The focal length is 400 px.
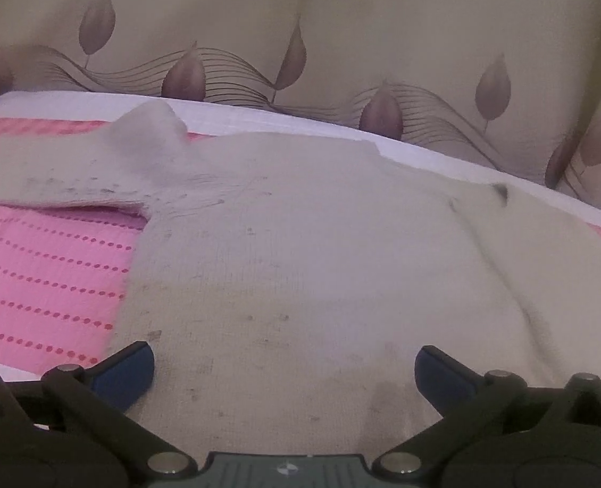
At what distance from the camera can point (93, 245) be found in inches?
8.13

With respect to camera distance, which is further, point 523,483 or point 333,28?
point 333,28

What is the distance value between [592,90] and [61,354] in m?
0.641

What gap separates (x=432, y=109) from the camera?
0.483m

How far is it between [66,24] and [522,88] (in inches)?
24.21

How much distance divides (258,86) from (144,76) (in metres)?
0.154

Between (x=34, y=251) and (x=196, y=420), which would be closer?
(x=196, y=420)

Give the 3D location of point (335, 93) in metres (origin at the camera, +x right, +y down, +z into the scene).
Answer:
(0.045, -0.187, 0.472)

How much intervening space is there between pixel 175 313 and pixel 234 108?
1.103 ft

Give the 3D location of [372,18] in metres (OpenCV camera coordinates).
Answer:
(0.086, -0.266, 0.414)

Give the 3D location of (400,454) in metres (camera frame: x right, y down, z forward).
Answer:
(0.018, 0.037, 0.062)

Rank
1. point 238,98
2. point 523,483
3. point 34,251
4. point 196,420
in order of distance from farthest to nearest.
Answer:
point 238,98, point 34,251, point 196,420, point 523,483

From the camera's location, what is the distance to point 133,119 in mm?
302

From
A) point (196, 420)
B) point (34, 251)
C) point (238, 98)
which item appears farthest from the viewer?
point (238, 98)

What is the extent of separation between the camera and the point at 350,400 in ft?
0.529

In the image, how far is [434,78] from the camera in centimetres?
45.8

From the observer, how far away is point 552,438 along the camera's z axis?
5.7 cm

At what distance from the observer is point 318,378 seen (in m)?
0.167

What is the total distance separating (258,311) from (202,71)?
384 mm

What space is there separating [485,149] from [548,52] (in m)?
0.172

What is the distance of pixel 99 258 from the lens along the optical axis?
20.0cm

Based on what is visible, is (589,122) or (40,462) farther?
(589,122)

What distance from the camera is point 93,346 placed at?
152mm
